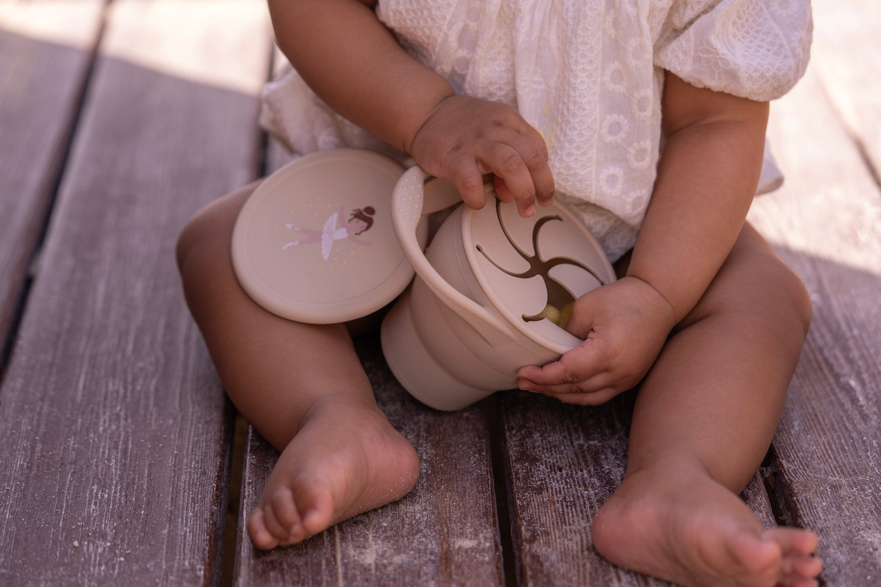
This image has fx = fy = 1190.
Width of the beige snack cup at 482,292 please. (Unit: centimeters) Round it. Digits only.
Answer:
10
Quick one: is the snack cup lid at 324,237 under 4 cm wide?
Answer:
no
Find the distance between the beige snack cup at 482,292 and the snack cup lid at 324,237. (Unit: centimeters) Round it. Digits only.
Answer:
11
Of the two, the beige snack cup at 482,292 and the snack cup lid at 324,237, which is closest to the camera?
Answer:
beige snack cup
